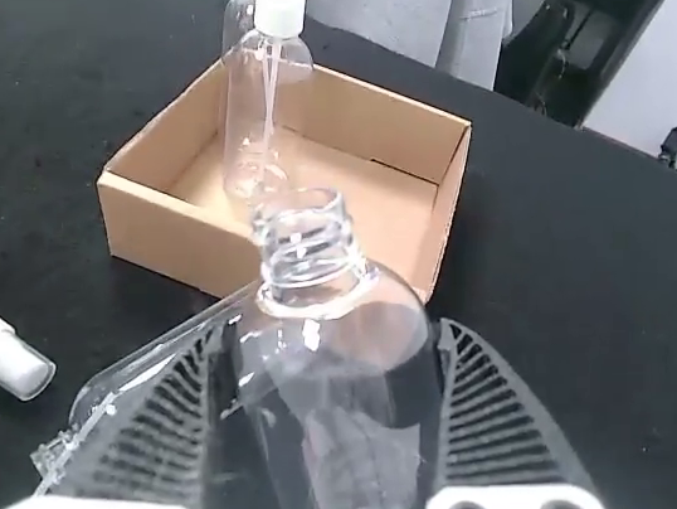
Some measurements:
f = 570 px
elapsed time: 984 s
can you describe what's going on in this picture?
a gripper with two dark ribbed fingers is holding a clear, uncapped bottle over a black surface. behind it is an open cardboard box with a clear bottle with a white top standing in it. another clear bottle seems to be lying on its side at the left, near a small white-and-clear cap-like piece.
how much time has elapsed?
984 seconds have elapsed.
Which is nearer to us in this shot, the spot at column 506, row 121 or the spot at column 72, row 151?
The spot at column 72, row 151.
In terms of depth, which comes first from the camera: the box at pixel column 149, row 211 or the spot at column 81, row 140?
The box at pixel column 149, row 211.
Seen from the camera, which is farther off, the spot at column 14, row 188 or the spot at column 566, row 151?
The spot at column 566, row 151.
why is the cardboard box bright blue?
it isn't blue, the cardboard box is plain brown.
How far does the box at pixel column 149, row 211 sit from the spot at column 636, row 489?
Approximately 25 centimetres.
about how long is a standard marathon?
a marathon is about 42.2 kilometers, or 26.2 miles.
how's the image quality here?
a bit soft and grainy
